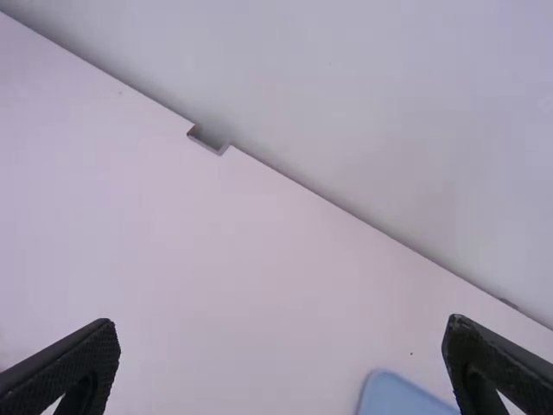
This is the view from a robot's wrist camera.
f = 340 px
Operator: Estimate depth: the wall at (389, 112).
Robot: Estimated at 41.7 centimetres.
